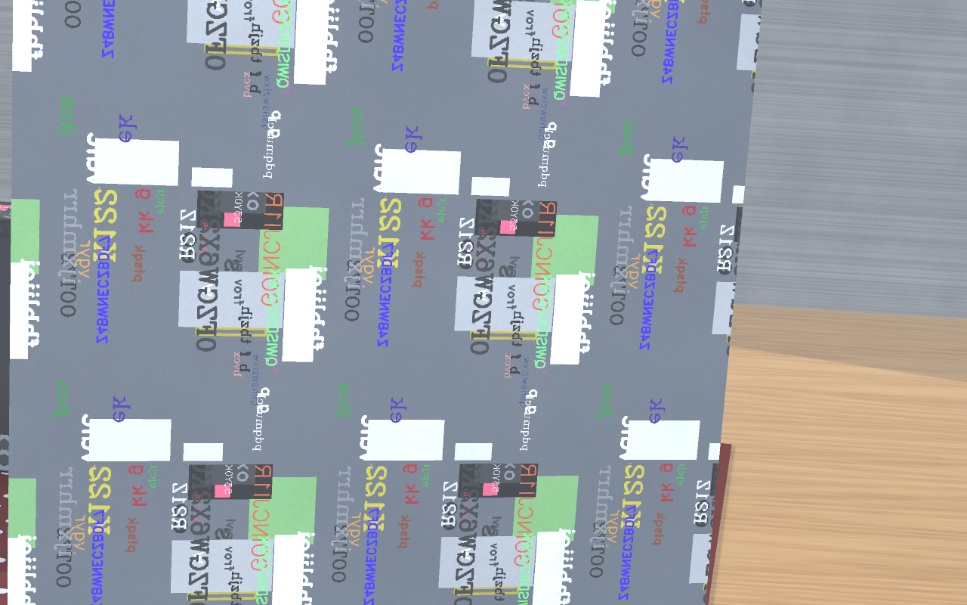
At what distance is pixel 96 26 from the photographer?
357 mm

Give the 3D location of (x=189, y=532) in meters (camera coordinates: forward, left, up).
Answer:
(0.383, 0.064, -0.050)

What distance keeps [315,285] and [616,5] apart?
88mm

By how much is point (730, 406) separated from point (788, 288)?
0.351 m

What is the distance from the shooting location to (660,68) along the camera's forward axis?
0.384 metres

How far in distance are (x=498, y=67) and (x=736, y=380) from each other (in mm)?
473

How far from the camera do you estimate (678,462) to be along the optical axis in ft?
1.328

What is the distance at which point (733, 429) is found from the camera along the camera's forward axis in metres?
0.742

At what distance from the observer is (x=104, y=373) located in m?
0.372

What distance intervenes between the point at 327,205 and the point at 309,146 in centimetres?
1.3

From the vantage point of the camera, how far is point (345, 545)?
392mm

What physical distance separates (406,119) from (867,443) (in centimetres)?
41.1

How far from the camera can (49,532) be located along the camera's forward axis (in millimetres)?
377

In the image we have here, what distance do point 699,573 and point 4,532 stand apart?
252mm

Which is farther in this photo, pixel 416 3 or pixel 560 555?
pixel 560 555

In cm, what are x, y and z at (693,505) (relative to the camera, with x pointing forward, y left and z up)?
(40.8, -4.8, -4.7)

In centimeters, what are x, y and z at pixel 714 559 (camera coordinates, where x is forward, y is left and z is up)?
(58.1, -7.6, -8.4)

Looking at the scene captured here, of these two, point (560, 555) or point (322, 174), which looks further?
point (560, 555)

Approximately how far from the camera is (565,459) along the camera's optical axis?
1.308 ft

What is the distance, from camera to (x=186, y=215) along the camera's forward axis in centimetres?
36.9
